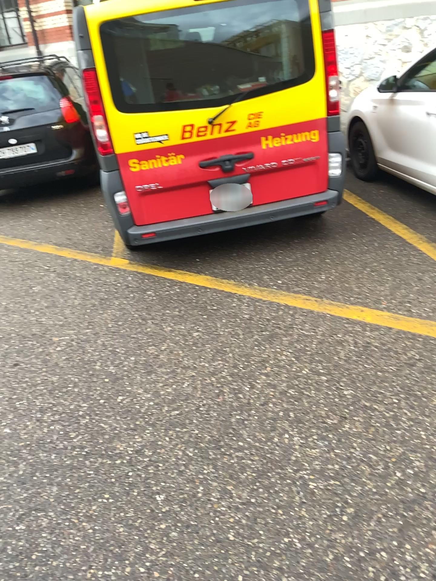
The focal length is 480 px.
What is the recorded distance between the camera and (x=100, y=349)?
285 cm

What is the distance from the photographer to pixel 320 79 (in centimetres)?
335

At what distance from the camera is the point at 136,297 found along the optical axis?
339 centimetres

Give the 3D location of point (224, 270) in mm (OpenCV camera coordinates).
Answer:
(59, -106, 3617)

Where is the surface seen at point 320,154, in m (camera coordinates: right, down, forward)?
(0.77, -0.97, 3.60)

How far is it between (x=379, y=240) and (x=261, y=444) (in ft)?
7.27

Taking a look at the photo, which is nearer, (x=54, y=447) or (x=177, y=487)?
(x=177, y=487)

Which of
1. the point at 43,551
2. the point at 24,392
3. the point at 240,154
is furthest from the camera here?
the point at 240,154

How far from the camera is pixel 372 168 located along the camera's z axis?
4934mm

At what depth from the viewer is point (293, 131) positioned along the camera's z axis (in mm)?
3496

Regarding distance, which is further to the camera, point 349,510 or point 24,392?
point 24,392

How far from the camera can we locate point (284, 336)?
2.72 metres

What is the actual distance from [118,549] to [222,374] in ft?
3.26

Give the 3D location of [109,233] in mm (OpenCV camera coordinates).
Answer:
(-1017, -475, 4543)

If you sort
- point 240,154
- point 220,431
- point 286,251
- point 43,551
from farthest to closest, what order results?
point 286,251, point 240,154, point 220,431, point 43,551

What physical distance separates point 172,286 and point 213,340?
2.73ft

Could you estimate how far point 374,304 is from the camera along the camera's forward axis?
2877 millimetres

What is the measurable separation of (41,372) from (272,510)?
1.58 meters

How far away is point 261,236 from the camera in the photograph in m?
4.12

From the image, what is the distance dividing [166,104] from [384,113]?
2051 millimetres

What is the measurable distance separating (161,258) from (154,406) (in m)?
1.79

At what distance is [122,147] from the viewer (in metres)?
3.37

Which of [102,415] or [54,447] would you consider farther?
[102,415]
